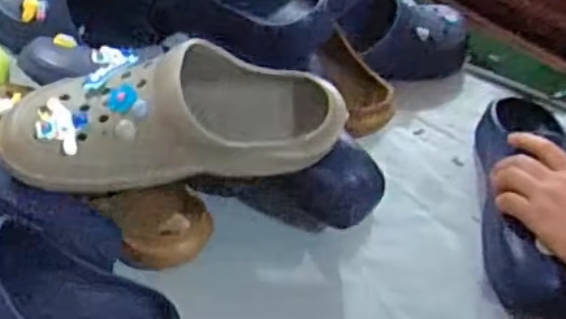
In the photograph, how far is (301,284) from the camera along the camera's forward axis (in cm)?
68.3

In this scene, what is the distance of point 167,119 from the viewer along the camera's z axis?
57.1 cm

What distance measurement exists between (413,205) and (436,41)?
254 millimetres

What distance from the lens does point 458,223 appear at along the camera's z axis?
77.5cm

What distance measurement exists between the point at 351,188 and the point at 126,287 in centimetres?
20.6

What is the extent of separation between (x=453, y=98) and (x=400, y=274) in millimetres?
285

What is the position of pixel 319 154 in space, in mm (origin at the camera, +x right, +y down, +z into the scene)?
(29, -5, 619)

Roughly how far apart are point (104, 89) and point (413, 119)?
1.346ft

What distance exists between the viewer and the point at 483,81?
94.4cm

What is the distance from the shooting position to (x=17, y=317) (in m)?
0.536

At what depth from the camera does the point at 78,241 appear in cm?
59.1

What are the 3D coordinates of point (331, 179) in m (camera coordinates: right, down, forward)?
(0.040, 0.016, 0.649)

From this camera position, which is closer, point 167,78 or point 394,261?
point 167,78

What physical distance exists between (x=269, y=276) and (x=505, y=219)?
22.4cm

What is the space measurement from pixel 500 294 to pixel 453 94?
29.7 centimetres

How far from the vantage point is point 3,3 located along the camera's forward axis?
0.835 meters

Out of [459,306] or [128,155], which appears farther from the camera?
[459,306]

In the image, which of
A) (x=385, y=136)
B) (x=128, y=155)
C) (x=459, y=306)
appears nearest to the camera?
(x=128, y=155)

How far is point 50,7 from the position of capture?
81.7 cm

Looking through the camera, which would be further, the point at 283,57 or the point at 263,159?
the point at 283,57

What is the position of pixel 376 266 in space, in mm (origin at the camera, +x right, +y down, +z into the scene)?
(85, 99, 716)

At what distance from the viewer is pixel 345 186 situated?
64.2 cm

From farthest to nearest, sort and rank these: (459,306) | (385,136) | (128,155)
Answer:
1. (385,136)
2. (459,306)
3. (128,155)
